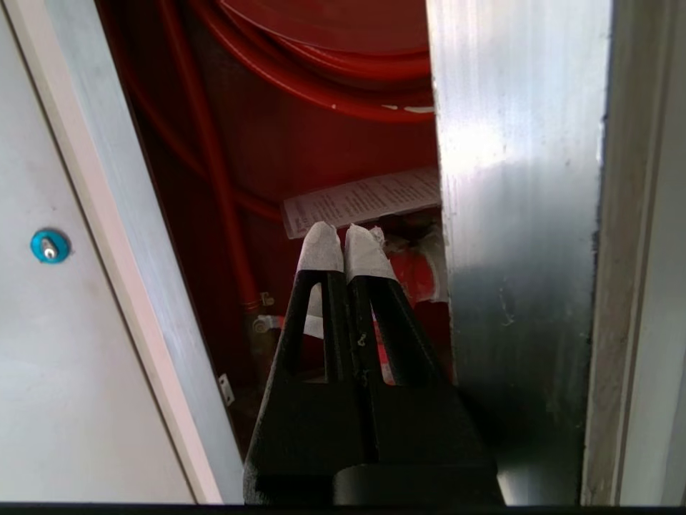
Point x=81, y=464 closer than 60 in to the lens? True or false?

True

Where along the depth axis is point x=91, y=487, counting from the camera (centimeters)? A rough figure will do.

74 cm

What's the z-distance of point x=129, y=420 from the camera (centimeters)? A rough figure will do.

71 cm

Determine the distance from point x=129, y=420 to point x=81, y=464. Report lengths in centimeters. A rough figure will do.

11 cm

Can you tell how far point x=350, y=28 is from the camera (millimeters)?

395 mm

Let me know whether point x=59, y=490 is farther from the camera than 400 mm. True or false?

True

